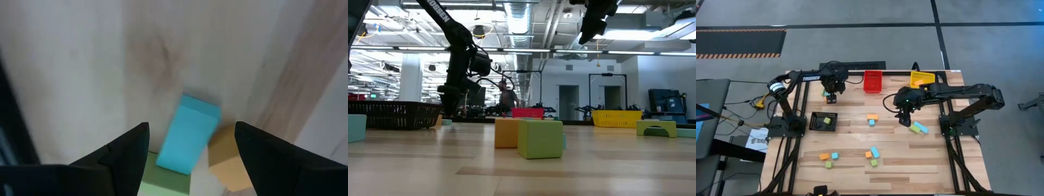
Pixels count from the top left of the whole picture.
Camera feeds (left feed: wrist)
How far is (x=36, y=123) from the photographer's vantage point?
0.524 feet

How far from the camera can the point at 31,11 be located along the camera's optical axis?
0.365 ft

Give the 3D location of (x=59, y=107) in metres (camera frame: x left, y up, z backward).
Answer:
(0.097, -0.006, -0.146)

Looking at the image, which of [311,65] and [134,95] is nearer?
[311,65]

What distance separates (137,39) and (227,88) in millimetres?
66

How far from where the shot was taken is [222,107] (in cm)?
12.5

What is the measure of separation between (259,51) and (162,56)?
2.32 inches

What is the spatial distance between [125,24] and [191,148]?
9.3 centimetres

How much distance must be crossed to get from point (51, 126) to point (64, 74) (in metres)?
0.060

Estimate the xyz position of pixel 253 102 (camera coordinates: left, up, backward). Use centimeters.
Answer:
(-5.3, -0.2, -12.0)

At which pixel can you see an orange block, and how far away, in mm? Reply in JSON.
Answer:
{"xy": [225, 164], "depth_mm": 110}

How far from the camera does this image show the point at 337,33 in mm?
94

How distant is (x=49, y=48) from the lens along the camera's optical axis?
0.122m

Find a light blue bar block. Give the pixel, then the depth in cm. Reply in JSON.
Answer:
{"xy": [187, 133], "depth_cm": 12.1}

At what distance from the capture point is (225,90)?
119 millimetres

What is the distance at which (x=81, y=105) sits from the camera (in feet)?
0.467

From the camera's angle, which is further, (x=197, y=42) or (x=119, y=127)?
(x=119, y=127)

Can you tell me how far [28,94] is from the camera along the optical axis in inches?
5.68

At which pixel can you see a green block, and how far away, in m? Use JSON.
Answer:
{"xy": [163, 182], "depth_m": 0.134}

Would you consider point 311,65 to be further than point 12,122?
No
